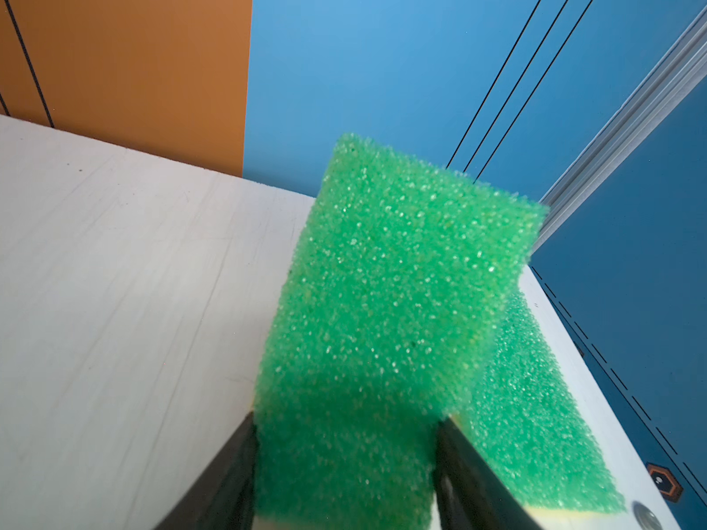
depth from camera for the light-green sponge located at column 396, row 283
3.2 inches

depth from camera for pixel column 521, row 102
17.5 inches

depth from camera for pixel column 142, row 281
5.6 inches

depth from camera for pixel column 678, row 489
17.7 inches

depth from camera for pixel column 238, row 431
3.2 inches

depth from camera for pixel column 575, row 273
23.0 inches

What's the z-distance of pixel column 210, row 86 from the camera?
13.0 inches

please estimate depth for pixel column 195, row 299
5.7 inches

